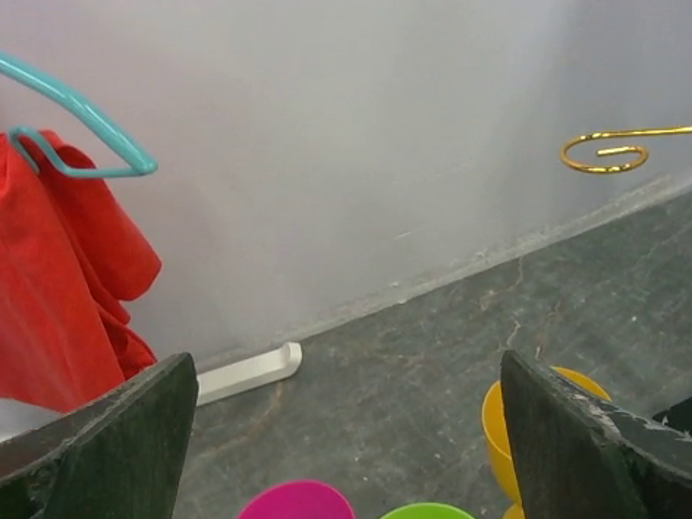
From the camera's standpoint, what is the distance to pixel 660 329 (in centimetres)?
59.4

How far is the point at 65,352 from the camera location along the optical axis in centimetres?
36.1

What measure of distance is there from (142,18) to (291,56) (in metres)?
0.130

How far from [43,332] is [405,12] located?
41.6 cm

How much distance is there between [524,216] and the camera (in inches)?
28.39

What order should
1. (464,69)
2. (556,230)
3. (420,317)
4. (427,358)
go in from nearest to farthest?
1. (464,69)
2. (427,358)
3. (420,317)
4. (556,230)

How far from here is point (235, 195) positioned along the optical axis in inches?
23.40

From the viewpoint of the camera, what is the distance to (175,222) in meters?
0.592

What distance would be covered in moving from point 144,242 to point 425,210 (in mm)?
369

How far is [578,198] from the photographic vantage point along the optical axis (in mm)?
737

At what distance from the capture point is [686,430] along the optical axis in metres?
0.482

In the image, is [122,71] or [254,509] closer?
[254,509]

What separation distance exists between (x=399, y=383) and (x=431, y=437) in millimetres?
79

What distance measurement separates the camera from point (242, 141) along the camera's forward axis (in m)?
0.568

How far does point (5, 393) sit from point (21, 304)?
0.170 meters

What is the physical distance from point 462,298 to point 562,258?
138mm

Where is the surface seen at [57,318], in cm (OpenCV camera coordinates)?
(-17.4, 3.6, 34.6)

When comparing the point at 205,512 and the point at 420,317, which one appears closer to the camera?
the point at 205,512

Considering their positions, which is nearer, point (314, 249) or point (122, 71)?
point (122, 71)

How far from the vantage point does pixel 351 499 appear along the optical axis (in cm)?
52.5

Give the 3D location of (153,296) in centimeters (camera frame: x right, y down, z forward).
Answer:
(-21.2, 4.1, 63.3)

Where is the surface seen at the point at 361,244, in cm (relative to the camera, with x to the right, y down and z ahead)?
(1.8, -1.7, 66.8)

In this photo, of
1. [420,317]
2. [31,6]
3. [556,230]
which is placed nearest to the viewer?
[31,6]
